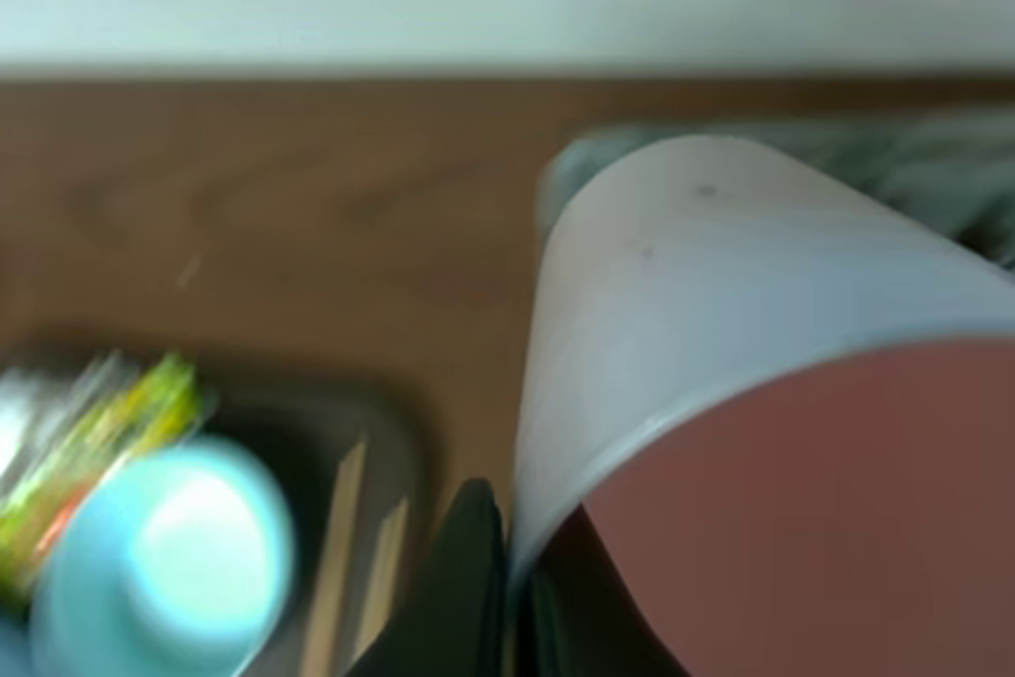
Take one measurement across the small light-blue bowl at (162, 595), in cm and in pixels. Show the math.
True size ≈ 11.7 cm
Edges: (48, 563), (294, 563)
Apparent size = 294 − 48 = 246 px
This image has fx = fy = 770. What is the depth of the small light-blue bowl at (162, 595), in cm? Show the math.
Depth = focal length × true size ÷ apparent size = 770 × 11.7 ÷ 246 = 36.6 cm
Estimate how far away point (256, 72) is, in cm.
53.7
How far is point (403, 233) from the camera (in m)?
0.477
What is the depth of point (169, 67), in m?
0.547
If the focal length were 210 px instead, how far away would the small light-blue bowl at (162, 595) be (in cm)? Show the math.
Depth = focal length × true size ÷ apparent size = 210 × 11.7 ÷ 246 = 10.0 cm
